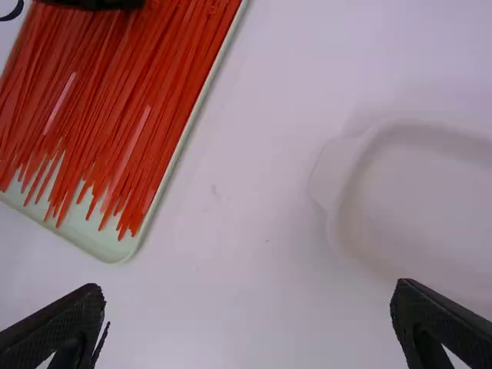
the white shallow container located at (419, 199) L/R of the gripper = right
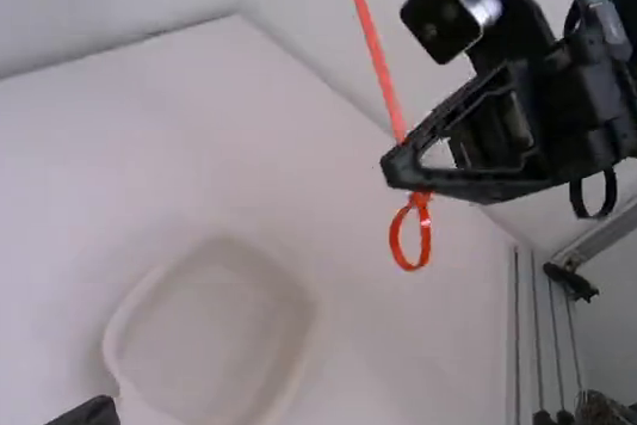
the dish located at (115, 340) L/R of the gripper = left
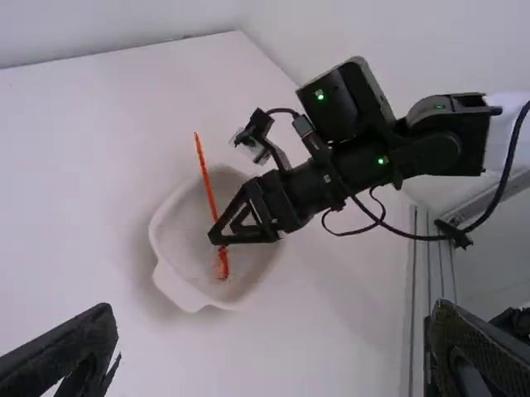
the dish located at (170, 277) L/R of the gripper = left
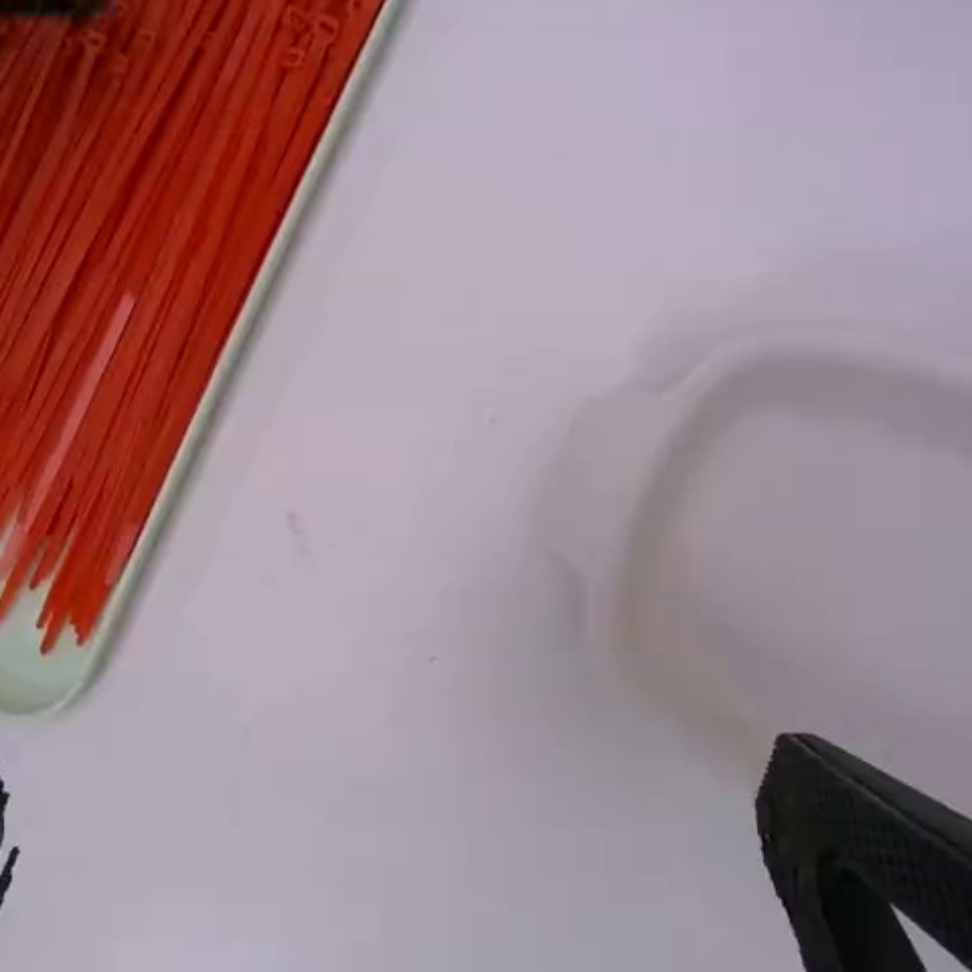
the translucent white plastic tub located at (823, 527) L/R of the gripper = right
